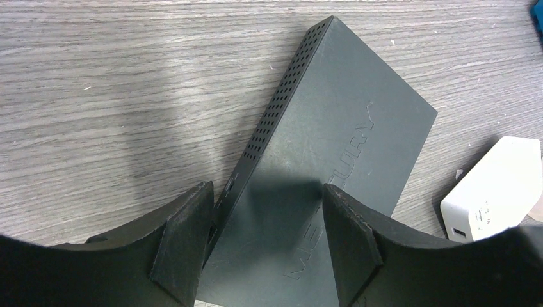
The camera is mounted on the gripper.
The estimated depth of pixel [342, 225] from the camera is 10.5 cm.
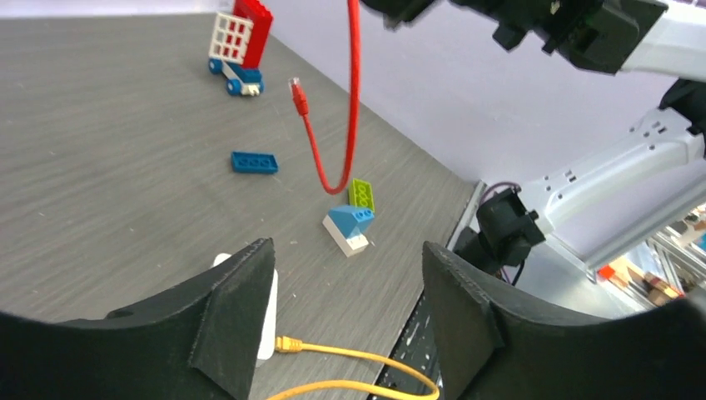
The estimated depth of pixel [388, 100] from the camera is 82.9 cm.
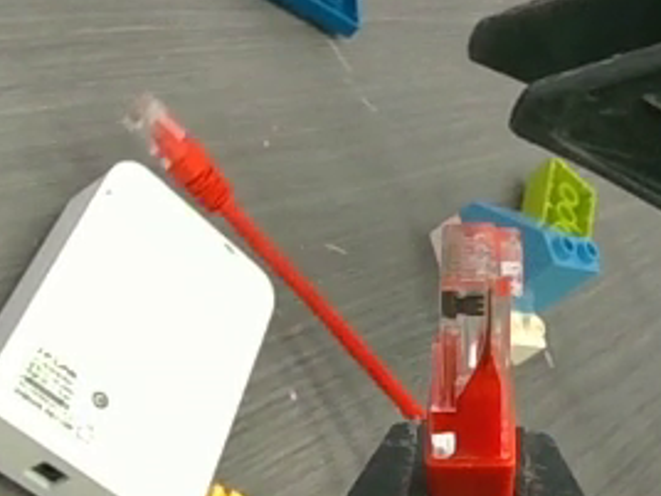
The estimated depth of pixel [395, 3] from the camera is 56.2 cm.
